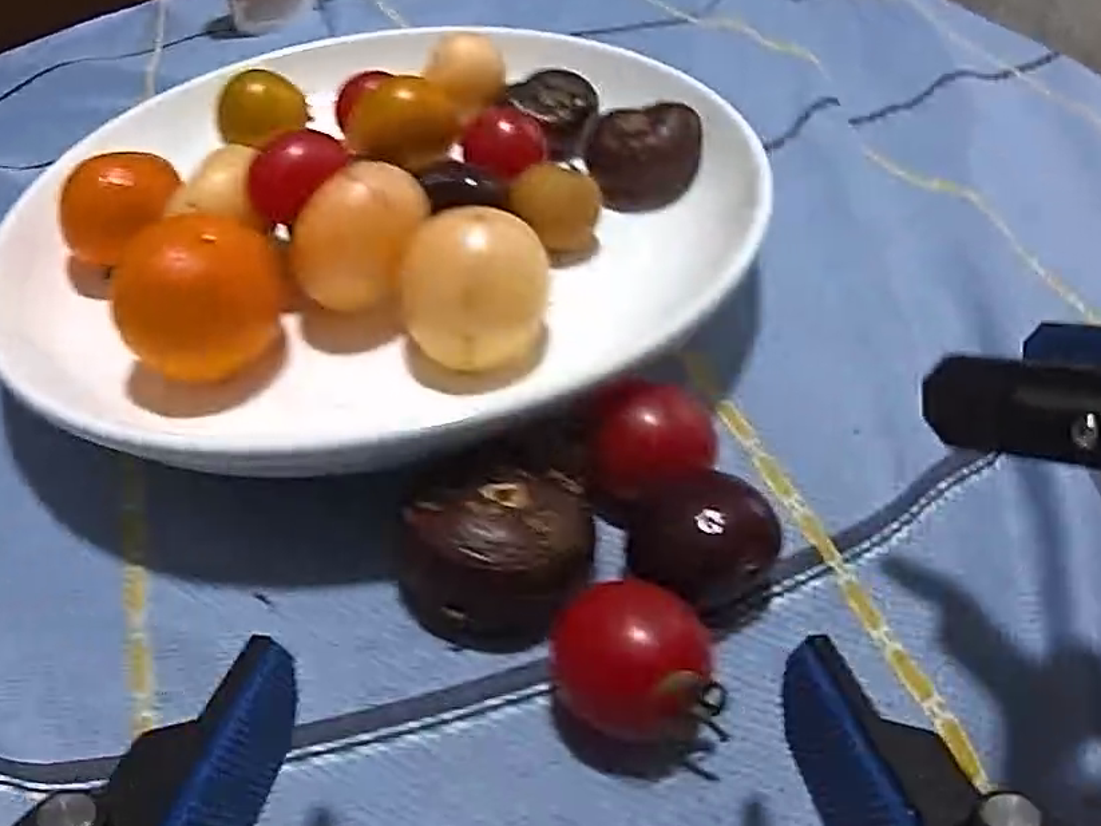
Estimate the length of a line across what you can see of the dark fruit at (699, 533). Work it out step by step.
Real span ≈ 2.9 cm
Endpoints: (642, 504), (768, 569)
Apparent span = sqrt((768 - 642)^2 + (569 - 504)^2) = 142 px
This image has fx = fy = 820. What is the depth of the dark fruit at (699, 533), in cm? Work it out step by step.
Depth = focal length * real span / apparent span = 820 * 2.9 / 142 = 16.7 cm
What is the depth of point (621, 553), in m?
0.183
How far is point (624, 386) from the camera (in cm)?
18.4
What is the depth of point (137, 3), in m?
1.049
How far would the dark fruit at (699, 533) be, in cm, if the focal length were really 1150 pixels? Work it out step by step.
Depth = focal length * real span / apparent span = 1150 * 2.9 / 142 = 23.5 cm
